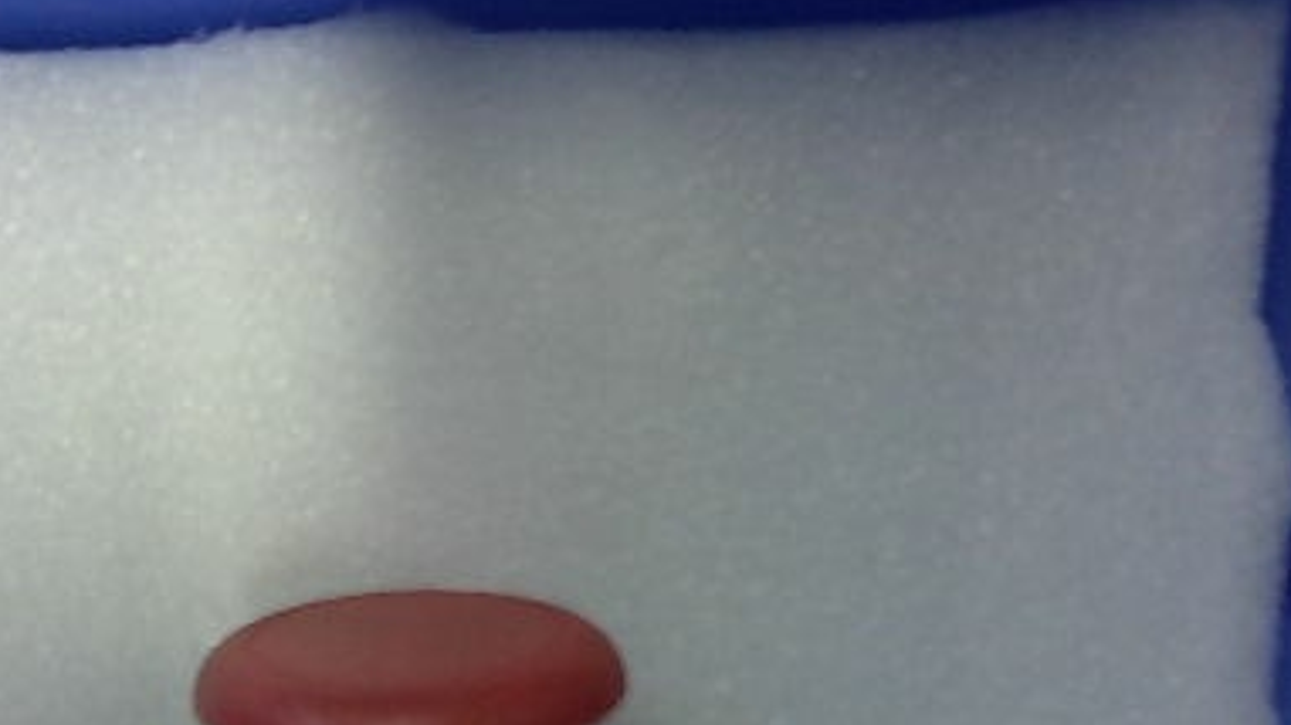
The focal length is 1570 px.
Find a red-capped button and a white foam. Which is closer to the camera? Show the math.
Red-capped button: pixel (391, 696), depth ≈ 13.1 cm
White foam: pixel (835, 360), depth ≈ 15.8 cm
Comparison: 13.1 < 15.8
Closer: red-capped button
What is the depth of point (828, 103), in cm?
15.6
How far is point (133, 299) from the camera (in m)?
0.16
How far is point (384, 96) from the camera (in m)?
0.16
